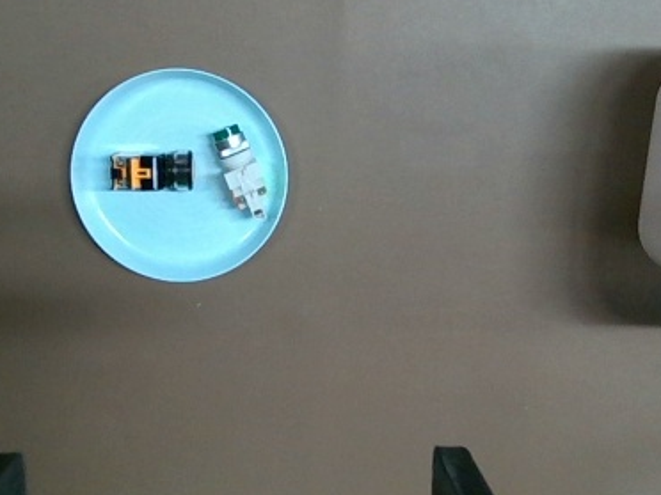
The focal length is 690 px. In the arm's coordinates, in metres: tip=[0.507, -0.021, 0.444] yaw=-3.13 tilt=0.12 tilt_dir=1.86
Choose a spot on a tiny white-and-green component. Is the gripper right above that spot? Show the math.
Tiny white-and-green component: at (238, 178)
Spot straight below the gripper: (248, 177)
Error right in the picture: about -0.008 m
Error up in the picture: about -0.001 m
Picture right, in the arm's axes = (cos(yaw), sin(yaw)) = (cos(-3.13), sin(-3.13)) = (-1.000, -0.012)
Picture up, in the arm's axes = (-sin(yaw), cos(yaw)) = (0.012, -1.000)
Move = error right * picture right + error up * picture up = -0.008 * (-1.000, -0.012) + (-0.001) * (0.012, -1.000) = (0.008, 0.001) m
Goal = tip + move = (0.507, -0.021) + (0.008, 0.001) = (0.515, -0.020) m
Length of the move = sqrt(0.008^2 + 0.001^2) = 0.008 m
Lined up (within 0.02 m)? 0.008 < 0.02, so yes
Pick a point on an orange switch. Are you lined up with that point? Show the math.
Orange switch: at (151, 174)
Spot straight below the gripper: (248, 177)
Error right in the picture: about -0.082 m
Error up in the picture: about 0.002 m
Picture right, in the arm's axes = (cos(yaw), sin(yaw)) = (cos(-3.13), sin(-3.13)) = (-1.000, -0.012)
Picture up, in the arm's axes = (-sin(yaw), cos(yaw)) = (0.012, -1.000)
Move = error right * picture right + error up * picture up = -0.082 * (-1.000, -0.012) + 0.002 * (0.012, -1.000) = (0.082, -0.001) m
Goal = tip + move = (0.507, -0.021) + (0.082, -0.001) = (0.589, -0.022) m
Length of the move = sqrt(0.082^2 + (-0.001)^2) = 0.082 m
Lined up (within 0.02 m)? 0.082 >= 0.02, so no
